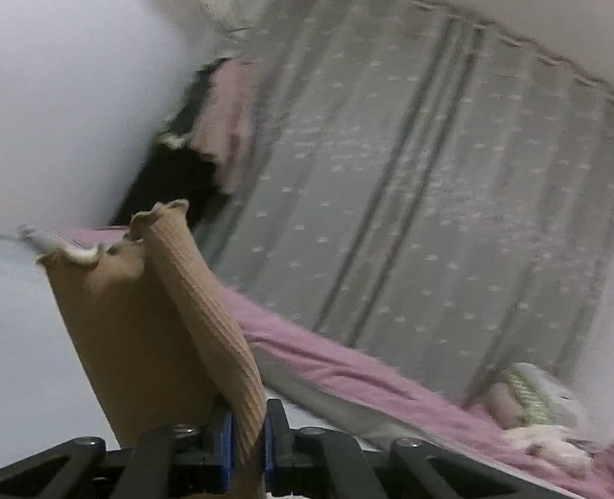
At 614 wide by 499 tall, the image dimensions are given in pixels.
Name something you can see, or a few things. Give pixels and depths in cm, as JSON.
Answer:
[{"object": "raised sleeve", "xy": [197, 296], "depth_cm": 12.4}]

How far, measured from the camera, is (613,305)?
2.08 meters

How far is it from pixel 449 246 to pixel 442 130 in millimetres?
651

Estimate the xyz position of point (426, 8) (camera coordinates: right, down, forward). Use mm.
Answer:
(795, -1539, 2486)

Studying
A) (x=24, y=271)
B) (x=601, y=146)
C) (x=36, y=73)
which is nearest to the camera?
(x=24, y=271)

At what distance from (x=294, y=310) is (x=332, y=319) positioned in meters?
0.20

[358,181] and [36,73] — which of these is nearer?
[36,73]

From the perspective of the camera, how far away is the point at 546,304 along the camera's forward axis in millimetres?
2219

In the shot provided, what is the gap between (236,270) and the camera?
237.8 cm

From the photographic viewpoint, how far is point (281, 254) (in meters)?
2.36

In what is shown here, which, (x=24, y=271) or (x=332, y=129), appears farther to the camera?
(x=332, y=129)

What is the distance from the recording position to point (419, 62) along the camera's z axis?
95.93 inches

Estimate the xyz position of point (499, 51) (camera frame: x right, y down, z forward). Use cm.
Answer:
(120.5, -123.2, 239.3)

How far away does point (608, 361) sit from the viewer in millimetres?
1884

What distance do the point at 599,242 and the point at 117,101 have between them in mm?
2686

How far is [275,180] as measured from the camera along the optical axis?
8.000 ft

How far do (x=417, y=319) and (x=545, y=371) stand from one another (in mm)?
742

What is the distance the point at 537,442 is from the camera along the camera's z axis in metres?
0.98
